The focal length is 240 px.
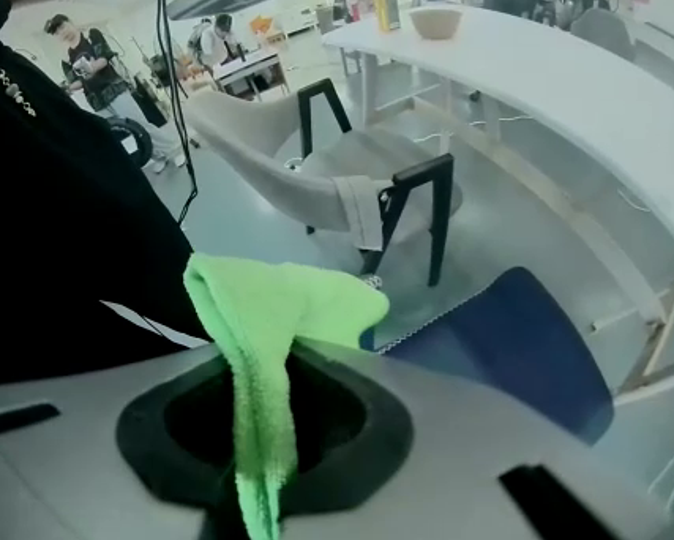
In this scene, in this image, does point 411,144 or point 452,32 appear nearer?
point 452,32

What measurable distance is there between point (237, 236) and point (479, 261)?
41.80 inches

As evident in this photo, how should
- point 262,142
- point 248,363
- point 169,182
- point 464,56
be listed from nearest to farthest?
point 248,363 < point 464,56 < point 262,142 < point 169,182

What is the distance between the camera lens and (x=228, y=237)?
109.3cm

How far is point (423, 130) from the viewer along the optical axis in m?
1.278

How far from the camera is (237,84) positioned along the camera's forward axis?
1556 millimetres

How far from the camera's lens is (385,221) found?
40.1cm

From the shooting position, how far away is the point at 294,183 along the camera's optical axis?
0.321 meters

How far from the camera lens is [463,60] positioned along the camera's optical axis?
287 millimetres

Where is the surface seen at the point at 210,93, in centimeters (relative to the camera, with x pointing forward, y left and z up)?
(33.5, 23.2, 34.1)

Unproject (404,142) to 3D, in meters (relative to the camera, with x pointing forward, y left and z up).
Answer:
(0.619, -0.206, 0.343)

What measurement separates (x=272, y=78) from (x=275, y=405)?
2.397m

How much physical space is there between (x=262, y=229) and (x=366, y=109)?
2.311ft

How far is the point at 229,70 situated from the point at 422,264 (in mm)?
2026

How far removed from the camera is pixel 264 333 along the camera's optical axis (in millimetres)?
97

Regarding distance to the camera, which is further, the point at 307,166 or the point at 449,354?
the point at 307,166

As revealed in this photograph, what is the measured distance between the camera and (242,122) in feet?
1.384
